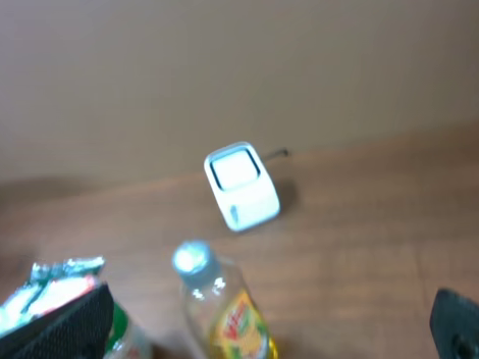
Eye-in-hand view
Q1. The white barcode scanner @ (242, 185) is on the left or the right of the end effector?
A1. Left for the white barcode scanner @ (242, 185).

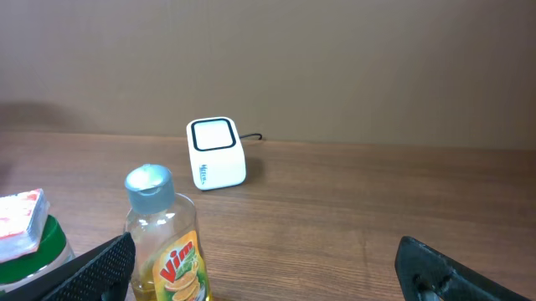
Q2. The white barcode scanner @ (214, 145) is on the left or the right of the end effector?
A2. Left for the white barcode scanner @ (214, 145).

